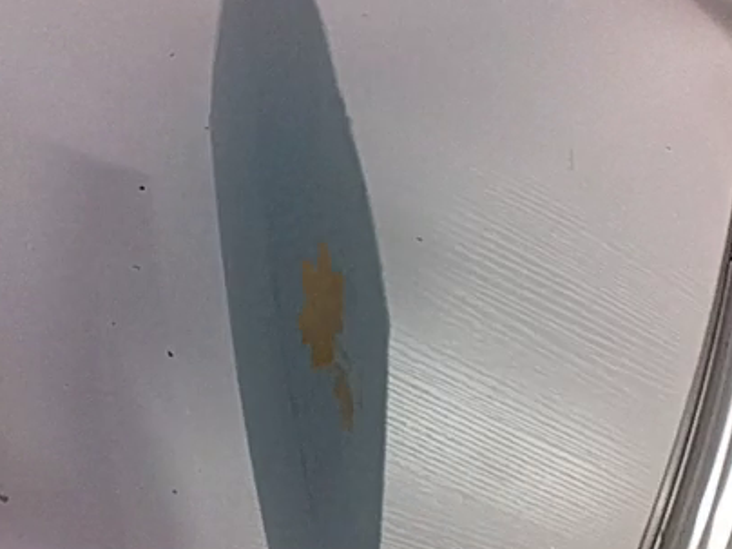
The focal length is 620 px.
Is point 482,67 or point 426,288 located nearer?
point 426,288

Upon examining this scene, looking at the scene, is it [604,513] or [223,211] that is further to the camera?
[604,513]

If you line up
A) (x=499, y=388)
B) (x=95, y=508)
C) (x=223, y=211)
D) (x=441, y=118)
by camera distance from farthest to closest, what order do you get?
1. (x=441, y=118)
2. (x=499, y=388)
3. (x=223, y=211)
4. (x=95, y=508)

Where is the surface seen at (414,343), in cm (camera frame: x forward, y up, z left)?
(33.8, -3.8, -2.6)

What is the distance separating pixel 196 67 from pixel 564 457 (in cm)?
31.7

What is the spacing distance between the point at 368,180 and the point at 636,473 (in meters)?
0.252

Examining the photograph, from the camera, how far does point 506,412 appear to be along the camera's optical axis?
0.344 m

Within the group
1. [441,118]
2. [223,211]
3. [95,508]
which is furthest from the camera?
[441,118]

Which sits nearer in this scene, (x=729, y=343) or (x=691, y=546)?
(x=691, y=546)

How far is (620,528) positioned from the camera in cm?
35.0

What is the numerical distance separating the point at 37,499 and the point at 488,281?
27.7 cm

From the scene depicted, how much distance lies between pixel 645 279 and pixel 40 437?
14.98 inches

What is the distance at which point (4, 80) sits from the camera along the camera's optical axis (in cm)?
30.7

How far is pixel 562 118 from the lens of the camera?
39.5 cm

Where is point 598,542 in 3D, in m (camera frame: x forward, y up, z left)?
(0.344, -0.167, -0.147)

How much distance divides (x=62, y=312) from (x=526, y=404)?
263 mm

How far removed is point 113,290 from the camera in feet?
0.990

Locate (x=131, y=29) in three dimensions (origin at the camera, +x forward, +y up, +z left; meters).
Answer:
(0.331, 0.147, 0.139)

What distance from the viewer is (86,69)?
0.320 meters

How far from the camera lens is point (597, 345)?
36.9 cm

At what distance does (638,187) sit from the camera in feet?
1.321

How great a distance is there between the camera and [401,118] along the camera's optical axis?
36.3 cm

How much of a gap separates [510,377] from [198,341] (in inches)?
6.94
